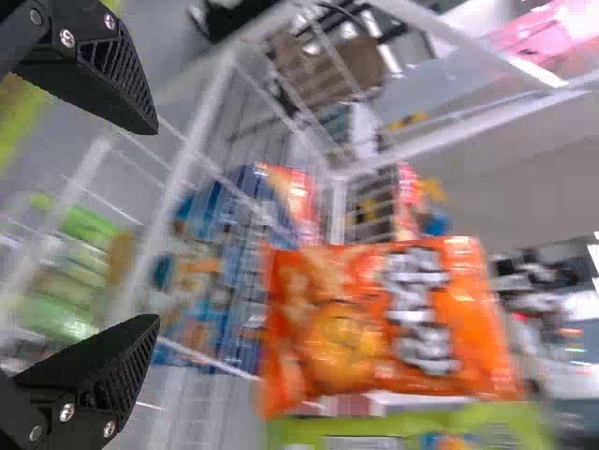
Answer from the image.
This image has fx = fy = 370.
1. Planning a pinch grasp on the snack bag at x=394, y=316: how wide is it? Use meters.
0.132 m
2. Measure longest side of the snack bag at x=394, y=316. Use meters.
0.210 m
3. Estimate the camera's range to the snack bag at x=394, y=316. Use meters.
0.317 m
